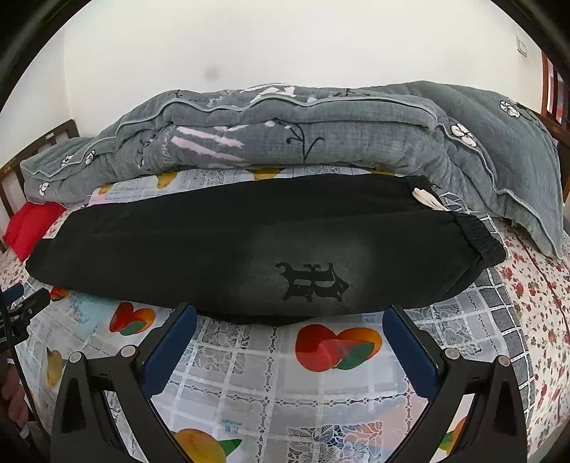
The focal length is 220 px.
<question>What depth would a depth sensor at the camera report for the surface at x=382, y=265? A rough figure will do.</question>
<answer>22 centimetres.</answer>
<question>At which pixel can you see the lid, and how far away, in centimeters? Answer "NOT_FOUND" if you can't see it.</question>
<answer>NOT_FOUND</answer>
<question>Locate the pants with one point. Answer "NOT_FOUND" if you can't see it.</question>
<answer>x=232, y=249</answer>
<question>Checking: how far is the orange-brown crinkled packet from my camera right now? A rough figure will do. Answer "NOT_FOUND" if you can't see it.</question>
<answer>NOT_FOUND</answer>
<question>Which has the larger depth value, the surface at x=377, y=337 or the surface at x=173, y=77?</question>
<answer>The surface at x=173, y=77.</answer>
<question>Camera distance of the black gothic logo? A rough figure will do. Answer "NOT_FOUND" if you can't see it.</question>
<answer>21 centimetres.</answer>
